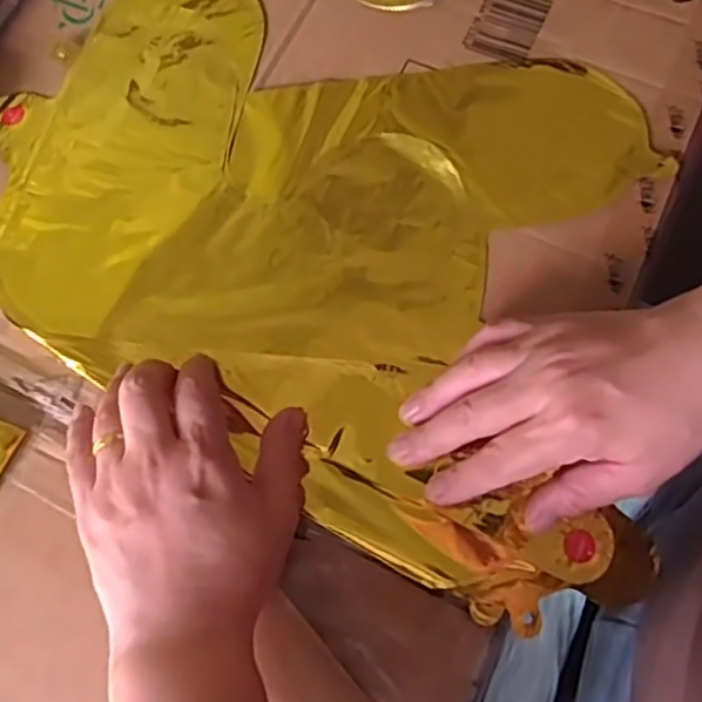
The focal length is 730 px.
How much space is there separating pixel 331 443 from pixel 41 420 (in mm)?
155

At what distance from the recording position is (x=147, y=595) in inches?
11.88

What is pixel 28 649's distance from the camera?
0.360m

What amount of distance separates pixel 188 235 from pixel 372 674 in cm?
24.4

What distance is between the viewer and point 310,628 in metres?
0.350

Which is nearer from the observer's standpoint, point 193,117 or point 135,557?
point 135,557

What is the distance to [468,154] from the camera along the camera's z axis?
0.412 meters

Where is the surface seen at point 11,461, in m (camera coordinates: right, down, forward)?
(-0.175, 0.056, 0.381)

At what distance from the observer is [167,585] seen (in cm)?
30.2

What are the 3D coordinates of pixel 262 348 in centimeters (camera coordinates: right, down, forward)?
(-4.7, -0.3, 38.9)

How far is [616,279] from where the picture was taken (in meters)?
0.391

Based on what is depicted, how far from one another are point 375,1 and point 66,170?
21.9 centimetres

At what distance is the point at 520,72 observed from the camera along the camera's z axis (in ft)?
1.395

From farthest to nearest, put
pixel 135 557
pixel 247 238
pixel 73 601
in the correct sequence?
pixel 247 238 → pixel 73 601 → pixel 135 557

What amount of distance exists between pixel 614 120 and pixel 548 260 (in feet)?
0.315

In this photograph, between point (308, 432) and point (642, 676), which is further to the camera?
point (642, 676)

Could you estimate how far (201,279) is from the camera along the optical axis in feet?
1.312

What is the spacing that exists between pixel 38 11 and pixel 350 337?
1.048 feet

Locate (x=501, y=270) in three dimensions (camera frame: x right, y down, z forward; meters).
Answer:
(0.083, -0.045, 0.396)

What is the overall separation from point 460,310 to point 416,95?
13.9 cm

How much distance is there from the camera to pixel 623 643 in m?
0.466

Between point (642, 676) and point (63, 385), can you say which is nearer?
point (63, 385)

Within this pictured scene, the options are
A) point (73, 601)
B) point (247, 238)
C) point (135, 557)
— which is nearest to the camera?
point (135, 557)
